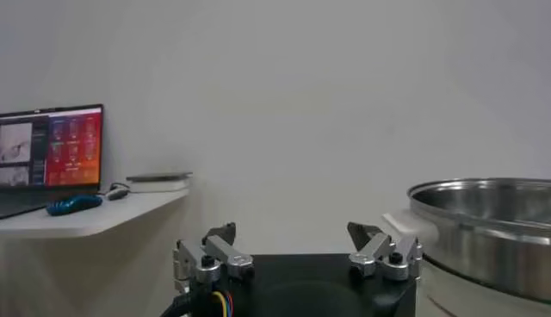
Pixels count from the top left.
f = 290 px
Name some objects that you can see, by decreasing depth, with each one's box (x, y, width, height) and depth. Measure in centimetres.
laptop: [0, 104, 103, 115], 75.0 cm
white box: [129, 179, 60, 14], 67.2 cm
small gray plastic object: [105, 187, 24, 14], 63.5 cm
blue computer mouse: [46, 195, 56, 21], 51.8 cm
stainless steel pot: [408, 178, 143, 125], 27.1 cm

